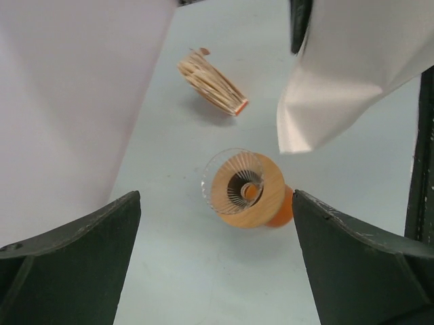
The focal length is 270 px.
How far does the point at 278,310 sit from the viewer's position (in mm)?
464

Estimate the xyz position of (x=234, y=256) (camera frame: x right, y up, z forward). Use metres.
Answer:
(0.030, -0.185, 0.533)

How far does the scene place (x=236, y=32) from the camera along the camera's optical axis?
0.729 meters

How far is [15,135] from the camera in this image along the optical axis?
565mm

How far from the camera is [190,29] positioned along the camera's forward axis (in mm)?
832

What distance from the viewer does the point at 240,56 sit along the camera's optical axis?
27.33 inches

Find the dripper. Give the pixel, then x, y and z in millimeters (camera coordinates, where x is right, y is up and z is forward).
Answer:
(247,190), at (46, -42, 429)

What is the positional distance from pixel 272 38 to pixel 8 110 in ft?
2.037

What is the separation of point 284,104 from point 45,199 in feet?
2.239

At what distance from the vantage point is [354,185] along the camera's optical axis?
18.41 inches

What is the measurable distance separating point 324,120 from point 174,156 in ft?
1.961

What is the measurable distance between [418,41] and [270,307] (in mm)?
483

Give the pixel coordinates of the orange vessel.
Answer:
(281,210)

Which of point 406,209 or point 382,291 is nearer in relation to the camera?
point 382,291

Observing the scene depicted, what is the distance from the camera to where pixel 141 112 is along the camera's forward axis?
2.679 feet

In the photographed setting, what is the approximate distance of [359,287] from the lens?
7.9 cm

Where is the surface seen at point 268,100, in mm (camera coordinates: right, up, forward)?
(114, 149, 609)

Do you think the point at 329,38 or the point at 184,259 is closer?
the point at 329,38

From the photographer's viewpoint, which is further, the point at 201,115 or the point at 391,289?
the point at 201,115
